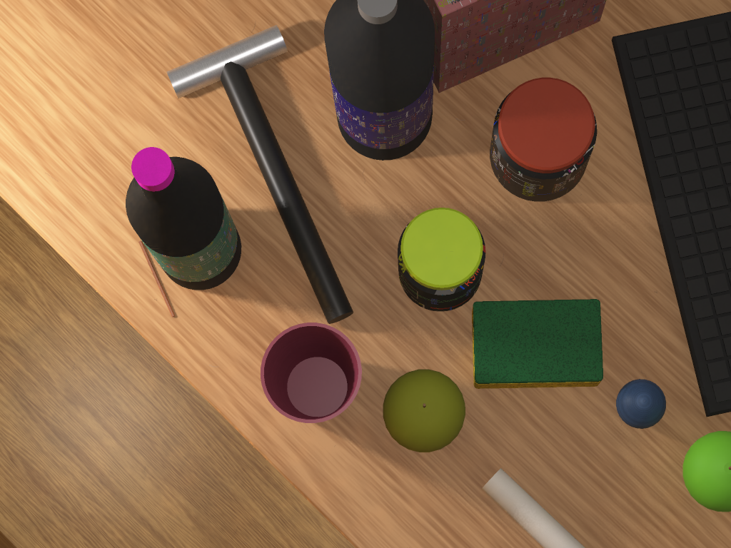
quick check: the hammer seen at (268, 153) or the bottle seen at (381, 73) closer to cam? the bottle
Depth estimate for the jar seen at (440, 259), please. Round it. about 1.5 meters
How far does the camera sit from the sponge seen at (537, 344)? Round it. about 1.5 meters
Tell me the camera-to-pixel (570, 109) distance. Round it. about 1.5 meters
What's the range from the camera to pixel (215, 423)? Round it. about 2.3 meters
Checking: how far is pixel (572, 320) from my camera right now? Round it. about 1.6 meters
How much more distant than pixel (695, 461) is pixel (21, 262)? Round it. about 0.8 meters
